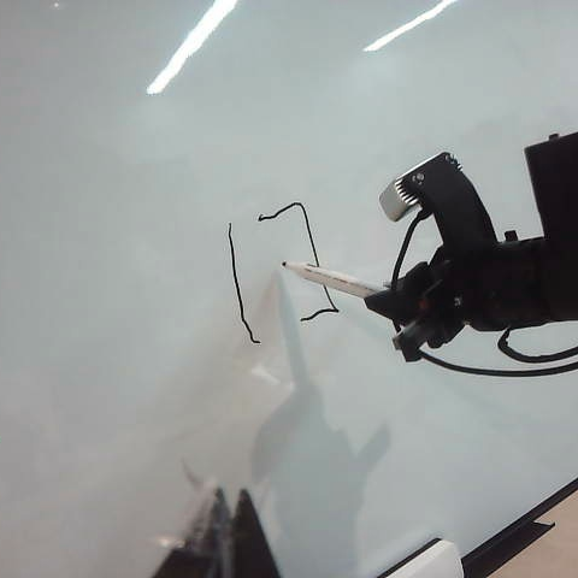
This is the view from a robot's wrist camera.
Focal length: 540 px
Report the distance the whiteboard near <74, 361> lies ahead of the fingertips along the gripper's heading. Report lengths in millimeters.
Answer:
308 mm along the approach axis.
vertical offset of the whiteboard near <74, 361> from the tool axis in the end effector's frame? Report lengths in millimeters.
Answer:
The gripper should go 197 mm down.
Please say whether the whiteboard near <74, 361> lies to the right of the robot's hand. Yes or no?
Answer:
no
